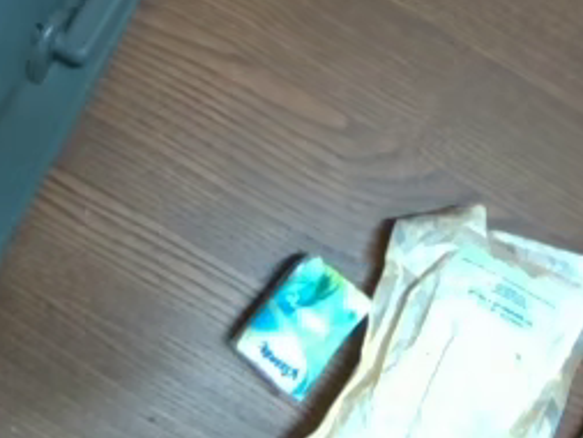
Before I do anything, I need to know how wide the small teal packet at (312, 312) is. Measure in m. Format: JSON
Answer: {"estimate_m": 0.05}
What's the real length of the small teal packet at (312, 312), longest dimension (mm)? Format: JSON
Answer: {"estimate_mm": 73}
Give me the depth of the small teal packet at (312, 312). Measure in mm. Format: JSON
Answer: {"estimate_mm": 440}
